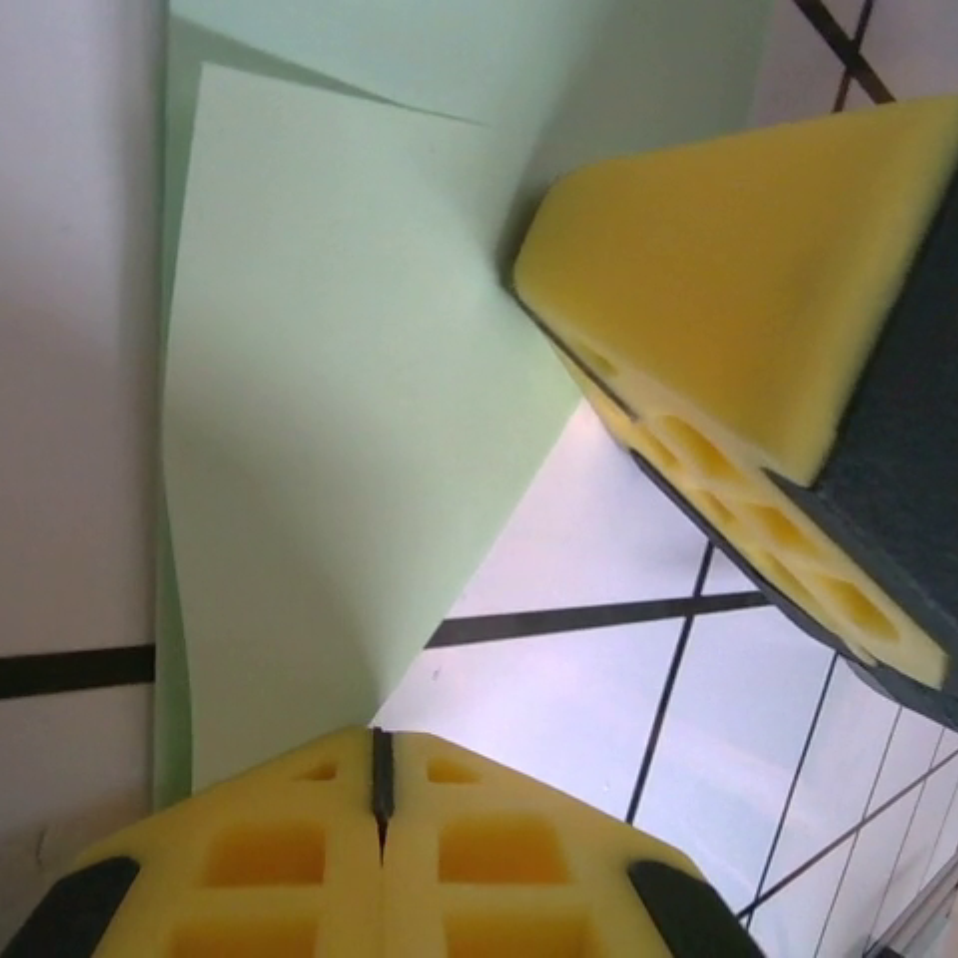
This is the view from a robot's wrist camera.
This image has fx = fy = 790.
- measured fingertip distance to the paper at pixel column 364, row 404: 1.7 in.
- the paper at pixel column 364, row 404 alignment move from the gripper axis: Left 0.1 in; up 1.7 in.
